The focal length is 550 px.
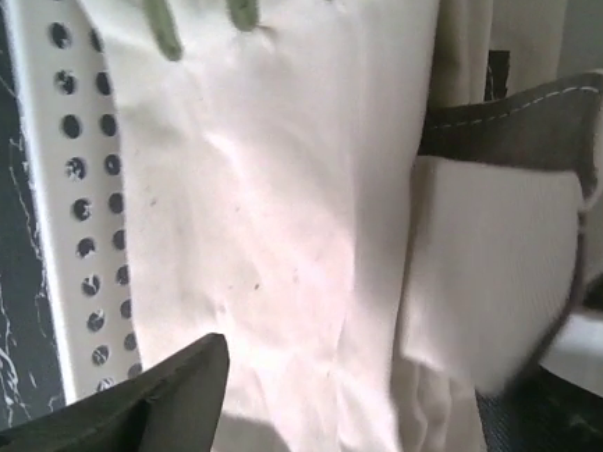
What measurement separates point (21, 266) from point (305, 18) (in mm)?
279

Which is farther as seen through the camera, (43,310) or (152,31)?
(43,310)

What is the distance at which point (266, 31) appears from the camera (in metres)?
0.165

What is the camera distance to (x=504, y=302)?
107 mm

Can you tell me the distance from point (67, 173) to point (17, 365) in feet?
0.787

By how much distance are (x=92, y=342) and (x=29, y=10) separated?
11.7cm

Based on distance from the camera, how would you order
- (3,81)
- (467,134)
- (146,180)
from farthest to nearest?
1. (3,81)
2. (146,180)
3. (467,134)

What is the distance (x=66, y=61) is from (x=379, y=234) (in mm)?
131

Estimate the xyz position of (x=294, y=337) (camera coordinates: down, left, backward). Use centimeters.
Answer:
(4.1, 0.2, -19.8)

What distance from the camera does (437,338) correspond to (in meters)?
0.126

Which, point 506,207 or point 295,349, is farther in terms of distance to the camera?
point 295,349

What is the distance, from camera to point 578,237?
9.3cm

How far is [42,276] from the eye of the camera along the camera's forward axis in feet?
1.144

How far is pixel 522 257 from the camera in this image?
103 millimetres

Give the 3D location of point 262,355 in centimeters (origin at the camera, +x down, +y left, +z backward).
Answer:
(5.0, 1.5, -21.0)

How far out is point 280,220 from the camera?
187 mm

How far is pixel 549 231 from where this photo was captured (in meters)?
0.097

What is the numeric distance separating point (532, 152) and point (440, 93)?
1.40 inches

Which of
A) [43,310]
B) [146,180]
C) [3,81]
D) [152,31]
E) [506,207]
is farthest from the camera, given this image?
[43,310]

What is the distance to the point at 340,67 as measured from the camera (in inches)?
5.93

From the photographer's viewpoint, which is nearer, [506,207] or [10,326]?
[506,207]

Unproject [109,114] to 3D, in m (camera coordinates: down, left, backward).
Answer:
(-0.041, 0.071, -0.216)

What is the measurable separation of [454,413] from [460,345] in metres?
0.091
